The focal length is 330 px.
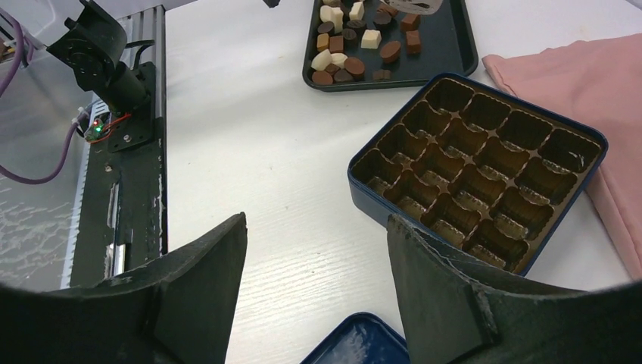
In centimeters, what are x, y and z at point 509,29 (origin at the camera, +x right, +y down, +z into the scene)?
(28.2, -22.6, 47.9)

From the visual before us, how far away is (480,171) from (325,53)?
0.284 metres

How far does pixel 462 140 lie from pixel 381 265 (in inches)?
6.36

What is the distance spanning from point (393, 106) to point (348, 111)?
60 millimetres

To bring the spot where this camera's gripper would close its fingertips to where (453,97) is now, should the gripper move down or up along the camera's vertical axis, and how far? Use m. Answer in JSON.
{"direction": "up", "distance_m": 0.118}

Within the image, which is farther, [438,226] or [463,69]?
[463,69]

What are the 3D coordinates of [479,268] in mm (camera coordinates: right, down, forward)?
(42, 22, 85)

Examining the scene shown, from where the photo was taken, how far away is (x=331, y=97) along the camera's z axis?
0.470 metres

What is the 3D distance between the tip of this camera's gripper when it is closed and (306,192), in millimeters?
246

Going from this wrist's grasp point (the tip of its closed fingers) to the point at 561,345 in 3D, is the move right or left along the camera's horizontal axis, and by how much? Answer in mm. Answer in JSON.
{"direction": "right", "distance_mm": 37}

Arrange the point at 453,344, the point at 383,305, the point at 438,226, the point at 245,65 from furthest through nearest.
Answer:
the point at 245,65, the point at 438,226, the point at 383,305, the point at 453,344

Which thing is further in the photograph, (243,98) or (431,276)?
(243,98)

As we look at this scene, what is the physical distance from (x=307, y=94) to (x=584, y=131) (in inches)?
13.04

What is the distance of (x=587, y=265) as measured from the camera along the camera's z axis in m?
0.299

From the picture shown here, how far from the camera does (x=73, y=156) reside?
50.0 centimetres

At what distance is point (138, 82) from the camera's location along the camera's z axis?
0.509 m

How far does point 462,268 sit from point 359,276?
258 mm

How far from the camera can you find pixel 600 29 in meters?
0.448

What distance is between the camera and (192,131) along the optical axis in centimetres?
48.6

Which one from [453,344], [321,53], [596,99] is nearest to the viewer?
[453,344]

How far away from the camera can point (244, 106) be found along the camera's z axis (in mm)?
495

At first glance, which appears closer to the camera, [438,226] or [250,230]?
[438,226]

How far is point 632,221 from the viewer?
0.292 m

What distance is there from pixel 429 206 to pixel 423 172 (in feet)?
0.200

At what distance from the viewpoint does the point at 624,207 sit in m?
0.299

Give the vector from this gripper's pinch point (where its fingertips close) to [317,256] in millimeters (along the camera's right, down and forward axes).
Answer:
(0, 62, 201)

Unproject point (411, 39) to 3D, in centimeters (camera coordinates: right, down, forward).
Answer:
(13.7, -21.3, 48.3)
